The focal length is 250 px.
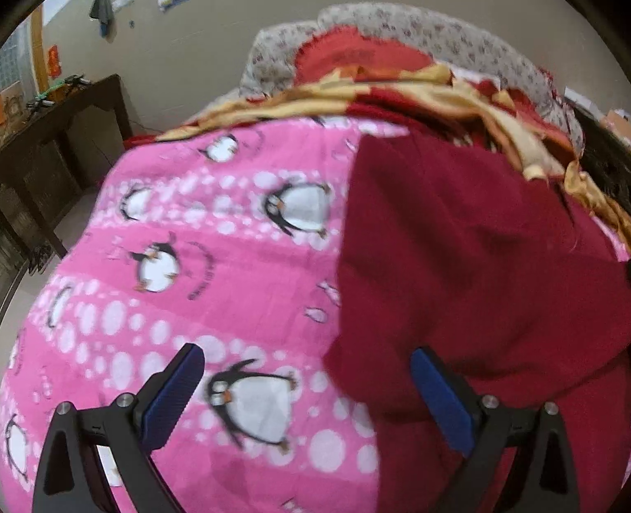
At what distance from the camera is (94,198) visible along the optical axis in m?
1.33

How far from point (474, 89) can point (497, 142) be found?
209 mm

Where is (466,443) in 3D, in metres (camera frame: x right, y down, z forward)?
(0.049, 0.057, 0.052)

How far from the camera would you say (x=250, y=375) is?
0.13 m

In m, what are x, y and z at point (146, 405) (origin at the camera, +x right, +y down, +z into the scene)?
(-0.054, 0.046, 0.057)

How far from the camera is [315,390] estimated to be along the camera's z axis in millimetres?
126

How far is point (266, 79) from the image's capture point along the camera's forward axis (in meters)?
0.66

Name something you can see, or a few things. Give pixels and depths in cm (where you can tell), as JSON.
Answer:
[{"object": "floral grey cushion", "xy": [440, 34]}, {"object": "dark wooden bench", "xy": [57, 128]}, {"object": "pink penguin blanket", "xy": [201, 281], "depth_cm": 15.5}]

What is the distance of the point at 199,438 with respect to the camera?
0.10 metres

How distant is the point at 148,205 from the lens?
210 mm

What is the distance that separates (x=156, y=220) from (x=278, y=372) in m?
0.17

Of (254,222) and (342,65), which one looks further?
(342,65)

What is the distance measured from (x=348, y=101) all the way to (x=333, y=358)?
0.26 metres

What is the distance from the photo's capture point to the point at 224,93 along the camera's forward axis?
3.239ft

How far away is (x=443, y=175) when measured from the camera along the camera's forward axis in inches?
6.52

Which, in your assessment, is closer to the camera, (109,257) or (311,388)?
(311,388)

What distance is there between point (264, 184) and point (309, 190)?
0.121 ft

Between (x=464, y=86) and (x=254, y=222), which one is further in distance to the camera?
(x=464, y=86)
